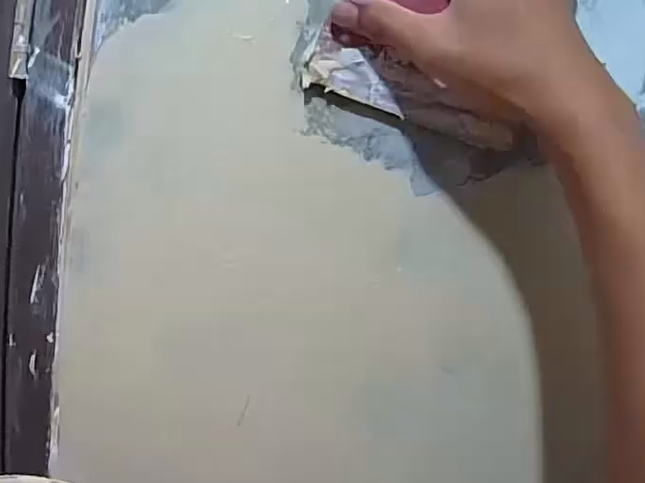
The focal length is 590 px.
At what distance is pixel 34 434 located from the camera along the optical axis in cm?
35.0

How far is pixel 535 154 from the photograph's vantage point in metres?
0.33

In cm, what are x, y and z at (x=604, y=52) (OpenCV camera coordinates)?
(18.4, -11.2, 32.5)

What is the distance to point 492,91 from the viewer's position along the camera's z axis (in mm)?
258

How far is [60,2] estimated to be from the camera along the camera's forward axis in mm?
304

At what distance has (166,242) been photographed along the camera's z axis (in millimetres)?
330

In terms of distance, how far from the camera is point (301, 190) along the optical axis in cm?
32.9

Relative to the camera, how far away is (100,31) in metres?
0.31

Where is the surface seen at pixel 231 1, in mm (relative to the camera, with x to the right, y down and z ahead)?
(-46, -135, 309)

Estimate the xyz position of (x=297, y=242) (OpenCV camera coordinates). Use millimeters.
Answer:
(-14, 1, 335)

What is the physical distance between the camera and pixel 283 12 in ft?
1.02

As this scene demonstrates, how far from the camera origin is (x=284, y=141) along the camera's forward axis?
32.4cm
